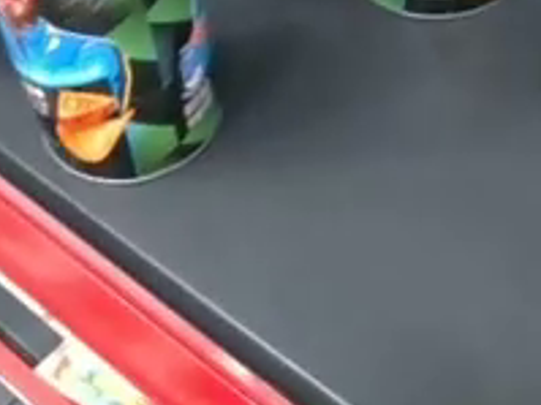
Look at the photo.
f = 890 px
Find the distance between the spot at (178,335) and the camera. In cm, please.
Its depth is about 27.8 cm.

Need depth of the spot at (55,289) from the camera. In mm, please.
The spot at (55,289) sits about 313 mm away.

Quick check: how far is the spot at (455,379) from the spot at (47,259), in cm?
I'd say 14.4 cm.

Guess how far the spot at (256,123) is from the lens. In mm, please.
Roughly 323 mm from the viewpoint.

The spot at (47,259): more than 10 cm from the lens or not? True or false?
true

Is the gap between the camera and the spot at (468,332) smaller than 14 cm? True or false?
false

